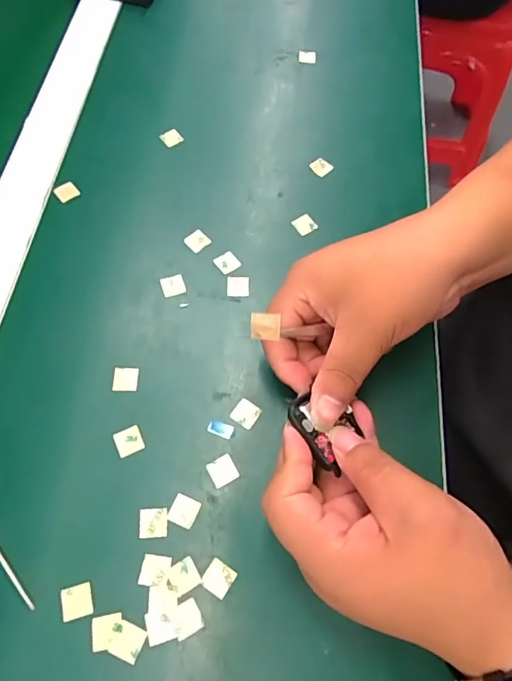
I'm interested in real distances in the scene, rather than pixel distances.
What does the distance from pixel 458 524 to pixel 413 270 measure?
0.127m

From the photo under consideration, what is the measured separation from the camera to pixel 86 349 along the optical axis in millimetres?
331

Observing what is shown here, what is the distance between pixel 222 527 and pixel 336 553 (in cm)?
8.5

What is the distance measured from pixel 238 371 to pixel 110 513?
0.114 meters

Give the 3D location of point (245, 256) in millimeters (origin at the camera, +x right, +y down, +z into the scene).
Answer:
(-8, -64, 365)

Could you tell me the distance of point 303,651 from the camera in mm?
266

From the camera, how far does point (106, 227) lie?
14.70 inches

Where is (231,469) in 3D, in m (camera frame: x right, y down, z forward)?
(-0.015, 0.077, 0.301)

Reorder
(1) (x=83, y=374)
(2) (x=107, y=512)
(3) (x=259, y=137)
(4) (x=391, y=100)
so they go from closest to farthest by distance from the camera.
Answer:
(2) (x=107, y=512), (1) (x=83, y=374), (3) (x=259, y=137), (4) (x=391, y=100)

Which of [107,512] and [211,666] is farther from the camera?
[107,512]

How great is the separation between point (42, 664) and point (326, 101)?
18.13 inches

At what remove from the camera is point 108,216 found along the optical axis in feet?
1.239

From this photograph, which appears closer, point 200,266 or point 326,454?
point 326,454

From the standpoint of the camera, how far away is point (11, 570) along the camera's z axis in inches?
10.95

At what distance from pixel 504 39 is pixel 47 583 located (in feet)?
4.097

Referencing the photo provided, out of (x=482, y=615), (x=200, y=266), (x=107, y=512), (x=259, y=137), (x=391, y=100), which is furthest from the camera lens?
(x=391, y=100)

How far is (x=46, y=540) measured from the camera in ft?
0.927

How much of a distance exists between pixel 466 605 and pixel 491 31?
1.183 meters

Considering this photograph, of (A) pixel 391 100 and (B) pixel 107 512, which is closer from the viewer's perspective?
(B) pixel 107 512

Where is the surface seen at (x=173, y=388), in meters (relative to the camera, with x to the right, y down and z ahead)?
(-0.053, 0.030, 0.323)

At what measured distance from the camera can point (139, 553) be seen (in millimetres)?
282

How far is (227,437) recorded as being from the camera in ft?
1.016

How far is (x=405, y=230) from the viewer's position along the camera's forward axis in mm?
275
